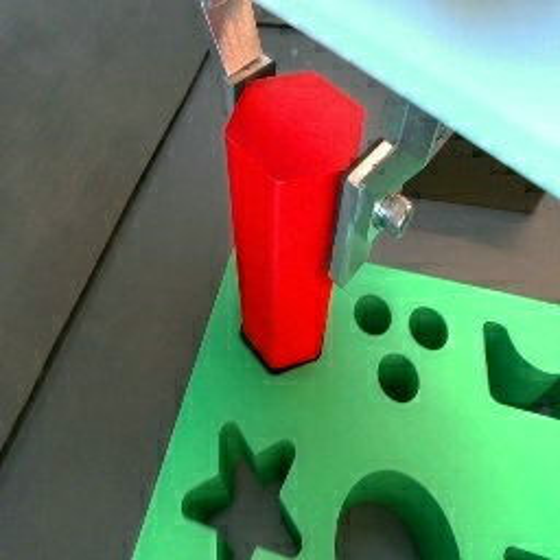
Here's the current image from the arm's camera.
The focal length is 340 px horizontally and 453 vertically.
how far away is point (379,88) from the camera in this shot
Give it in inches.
16.1
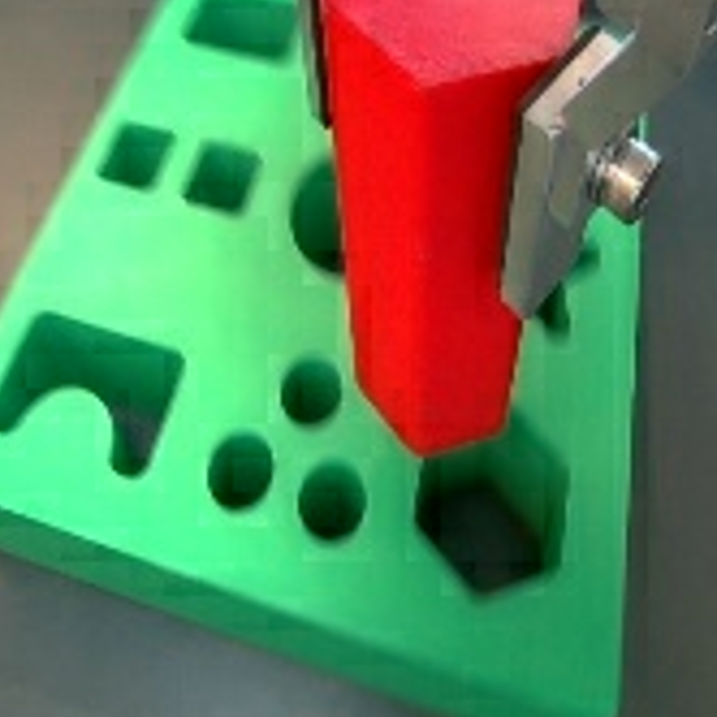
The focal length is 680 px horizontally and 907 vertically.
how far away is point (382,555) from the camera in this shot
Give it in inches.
8.5
